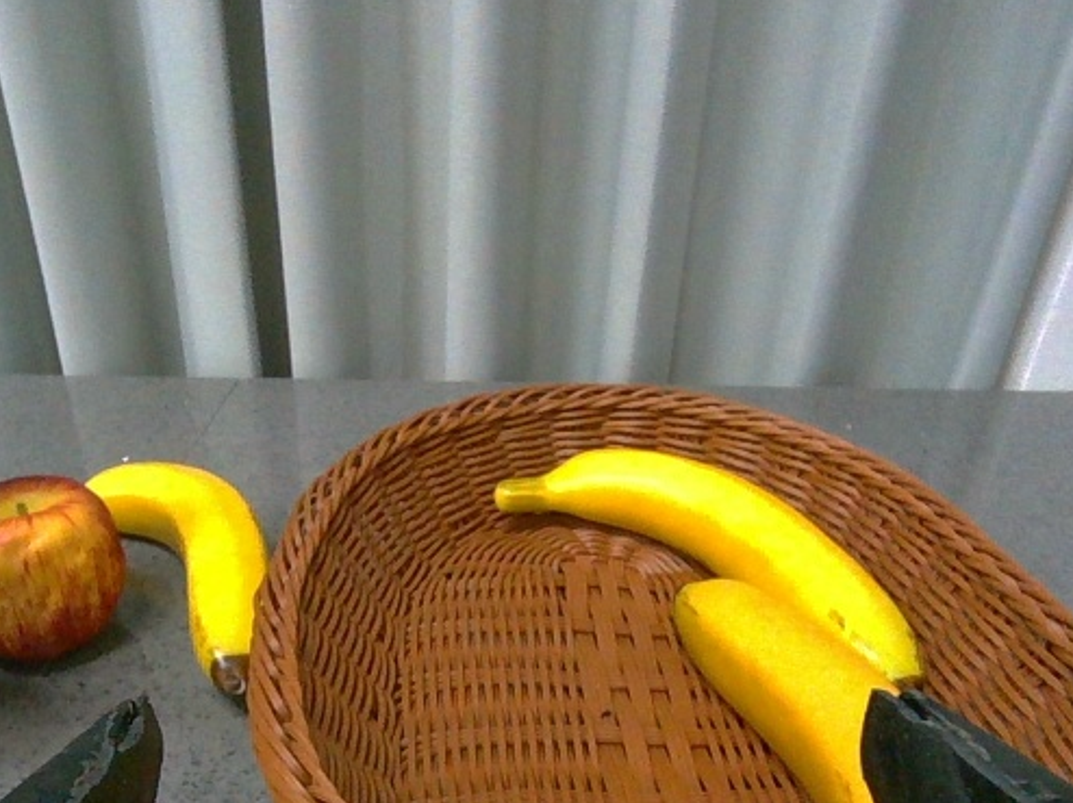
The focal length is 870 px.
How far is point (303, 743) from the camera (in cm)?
22.1
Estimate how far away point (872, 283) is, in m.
0.619
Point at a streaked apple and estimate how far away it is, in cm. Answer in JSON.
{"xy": [33, 587], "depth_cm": 32.6}
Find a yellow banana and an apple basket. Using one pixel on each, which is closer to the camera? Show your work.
Yellow banana: pixel (739, 528), depth ≈ 36.0 cm
Apple basket: pixel (502, 760), depth ≈ 29.1 cm
Compare the depths: 29.1 < 36.0
Closer: apple basket
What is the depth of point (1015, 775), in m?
0.080
